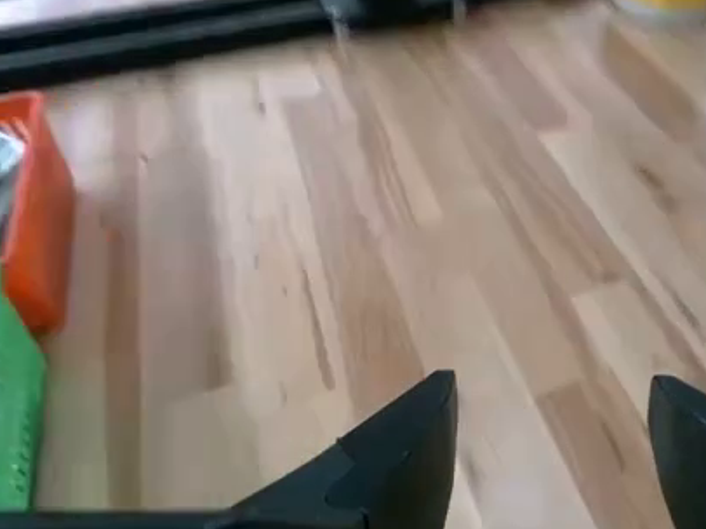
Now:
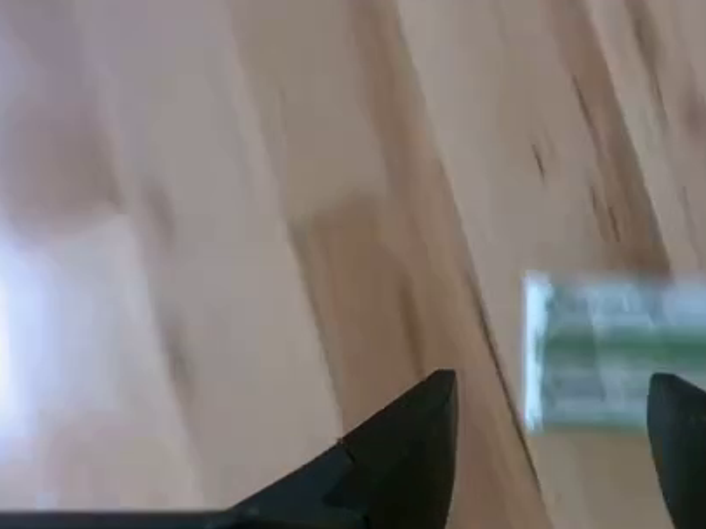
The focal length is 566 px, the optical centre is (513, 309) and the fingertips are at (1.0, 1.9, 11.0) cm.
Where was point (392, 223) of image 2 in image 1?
[591, 394]
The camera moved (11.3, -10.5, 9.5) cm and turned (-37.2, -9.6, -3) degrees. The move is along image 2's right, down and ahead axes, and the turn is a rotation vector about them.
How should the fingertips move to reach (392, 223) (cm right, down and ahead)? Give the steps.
In image 1: (591, 394)
Lens distortion: small
Without the rotation = (591, 394) rotated by (37.2, 9.6, 3) degrees = (717, 2)
Disparity in x = 717 - 392 = 325 px
Pixels from centre = 717 - 513 = 204 px
Depth = (focal length · move right - pixels from centre · move ahead) / disparity = (566 · 11.3 - 204 · 9.5) / 325 = (6395.8 - 1938) / 325 = 4457.8 / 325 = 13.7 cm
Right of the camera = (x - centre x) · depth / focal length = (392 - 513) · 13.7 / 566 = -2.9 cm
Down from the camera = (y - centre y) · depth / focal length = (223 - 309) · 13.7 / 566 = -2.1 cm
Offset = (right, down, depth) - fingertips = (-2.9, -2.1, 13.7) - (1.0, 1.9, 11.0) = (-3.9, -4.0, 2.7) cm
Between the fingers? no
